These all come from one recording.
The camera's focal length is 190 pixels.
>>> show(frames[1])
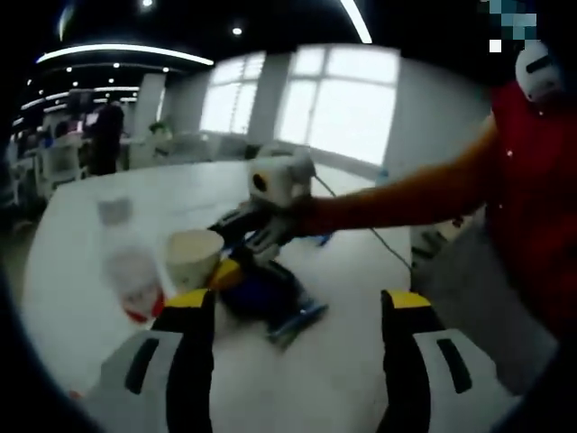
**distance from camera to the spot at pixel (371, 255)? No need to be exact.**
18 in

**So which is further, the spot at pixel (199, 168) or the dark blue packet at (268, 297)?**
the spot at pixel (199, 168)

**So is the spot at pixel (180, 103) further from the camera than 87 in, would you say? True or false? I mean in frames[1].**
true

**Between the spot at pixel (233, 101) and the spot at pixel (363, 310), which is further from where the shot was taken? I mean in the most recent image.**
the spot at pixel (233, 101)

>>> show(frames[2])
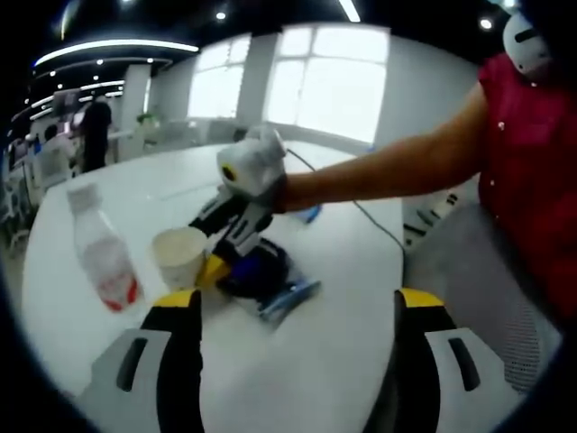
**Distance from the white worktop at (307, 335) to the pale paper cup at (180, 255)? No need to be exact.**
7 in

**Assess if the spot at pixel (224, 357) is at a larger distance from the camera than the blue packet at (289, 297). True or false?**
false

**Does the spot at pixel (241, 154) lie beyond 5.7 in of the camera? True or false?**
true

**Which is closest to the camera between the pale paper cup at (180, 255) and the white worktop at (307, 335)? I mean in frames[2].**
the pale paper cup

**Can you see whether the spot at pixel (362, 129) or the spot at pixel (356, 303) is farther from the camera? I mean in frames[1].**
the spot at pixel (362, 129)

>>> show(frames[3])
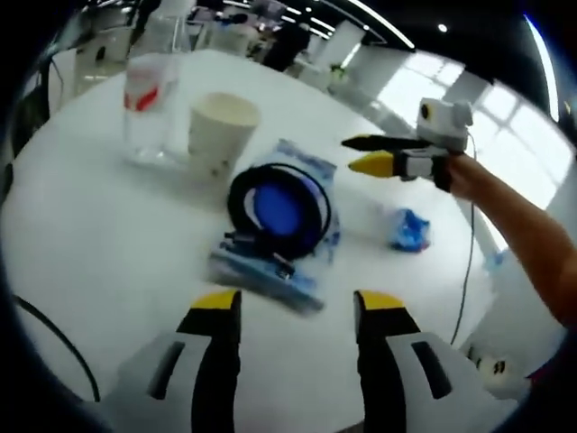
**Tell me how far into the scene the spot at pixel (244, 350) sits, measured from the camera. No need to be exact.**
4 in

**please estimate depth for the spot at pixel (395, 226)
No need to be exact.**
12 in

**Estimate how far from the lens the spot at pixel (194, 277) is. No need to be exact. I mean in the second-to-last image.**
7 in

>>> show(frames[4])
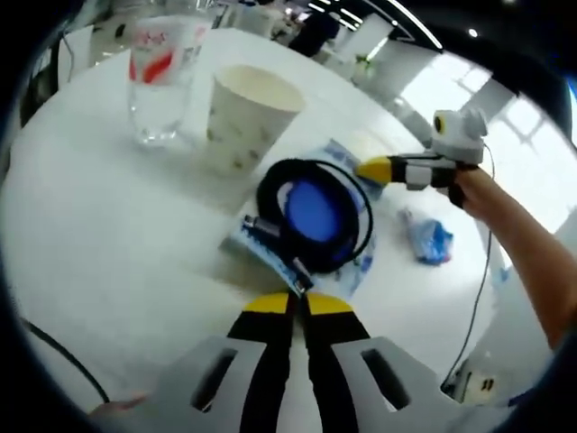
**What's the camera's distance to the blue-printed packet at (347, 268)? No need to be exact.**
6 in

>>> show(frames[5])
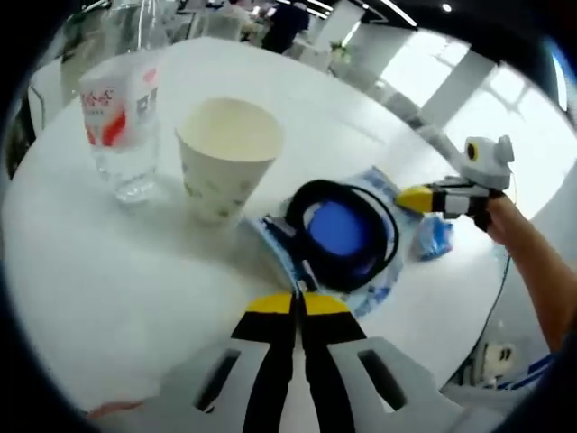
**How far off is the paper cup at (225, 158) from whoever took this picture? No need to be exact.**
3 in

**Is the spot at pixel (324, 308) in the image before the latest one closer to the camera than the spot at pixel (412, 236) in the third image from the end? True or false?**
true

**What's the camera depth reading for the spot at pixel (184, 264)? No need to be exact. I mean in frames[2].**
6 in

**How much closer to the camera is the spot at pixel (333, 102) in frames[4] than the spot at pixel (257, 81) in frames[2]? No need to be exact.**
86 in

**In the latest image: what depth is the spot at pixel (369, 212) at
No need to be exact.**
7 in

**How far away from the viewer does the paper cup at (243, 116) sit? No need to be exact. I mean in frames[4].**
4 in

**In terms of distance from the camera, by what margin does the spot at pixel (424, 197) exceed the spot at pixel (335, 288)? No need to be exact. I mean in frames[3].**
17 in

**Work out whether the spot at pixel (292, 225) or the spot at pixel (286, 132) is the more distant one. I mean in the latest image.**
the spot at pixel (286, 132)

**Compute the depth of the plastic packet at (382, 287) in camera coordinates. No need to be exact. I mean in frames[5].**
7 in

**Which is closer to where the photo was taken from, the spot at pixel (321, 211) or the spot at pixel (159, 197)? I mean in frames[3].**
the spot at pixel (159, 197)

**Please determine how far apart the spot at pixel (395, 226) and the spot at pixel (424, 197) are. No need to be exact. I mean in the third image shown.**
18 in

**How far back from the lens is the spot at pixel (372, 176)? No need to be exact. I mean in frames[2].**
9 in

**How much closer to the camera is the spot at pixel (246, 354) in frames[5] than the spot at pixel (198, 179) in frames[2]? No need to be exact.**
21 in

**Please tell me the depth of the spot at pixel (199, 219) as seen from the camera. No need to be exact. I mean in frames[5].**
6 in

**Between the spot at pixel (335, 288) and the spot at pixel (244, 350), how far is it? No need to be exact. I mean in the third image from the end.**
4 in

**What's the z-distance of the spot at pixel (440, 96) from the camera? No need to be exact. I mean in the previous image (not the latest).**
90 in

